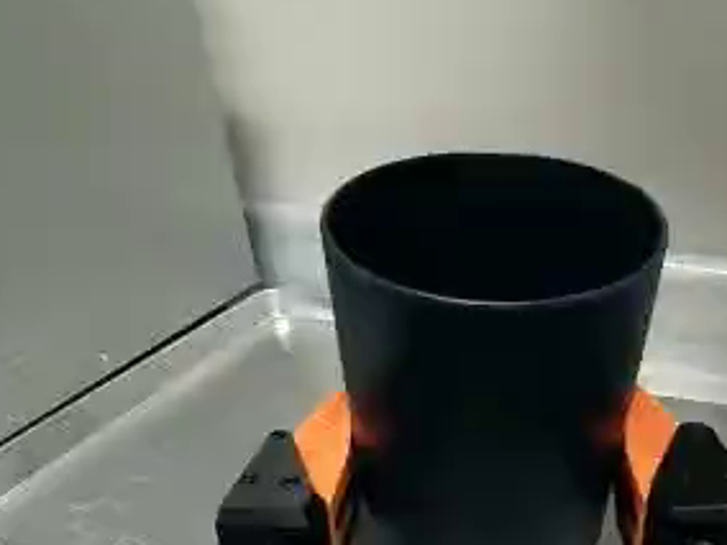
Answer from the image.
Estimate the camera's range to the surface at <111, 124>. approximately 19.3 inches
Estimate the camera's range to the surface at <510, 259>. approximately 7.0 inches
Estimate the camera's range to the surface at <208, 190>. approximately 22.5 inches
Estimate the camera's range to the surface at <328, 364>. approximately 21.4 inches
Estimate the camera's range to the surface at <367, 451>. approximately 5.6 inches
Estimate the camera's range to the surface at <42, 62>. approximately 17.4 inches
